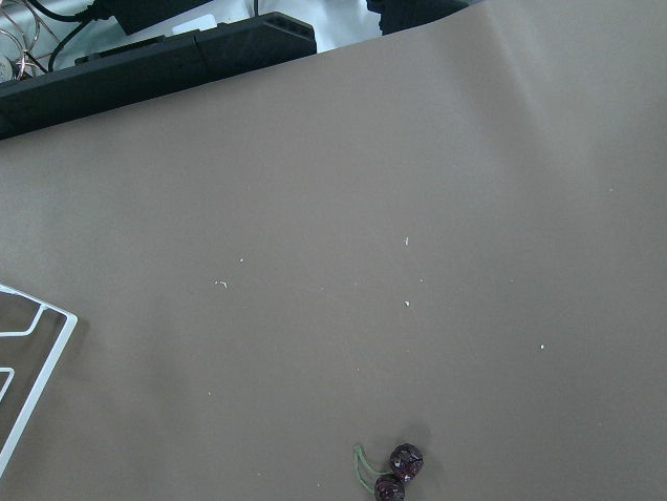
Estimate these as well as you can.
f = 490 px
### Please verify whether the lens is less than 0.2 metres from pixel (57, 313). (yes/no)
no

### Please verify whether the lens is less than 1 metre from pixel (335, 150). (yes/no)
yes

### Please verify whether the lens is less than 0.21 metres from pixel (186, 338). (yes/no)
no

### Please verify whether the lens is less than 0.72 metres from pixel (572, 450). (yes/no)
yes

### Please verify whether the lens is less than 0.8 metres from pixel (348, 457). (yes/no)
yes

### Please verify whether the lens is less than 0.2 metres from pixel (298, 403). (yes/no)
no

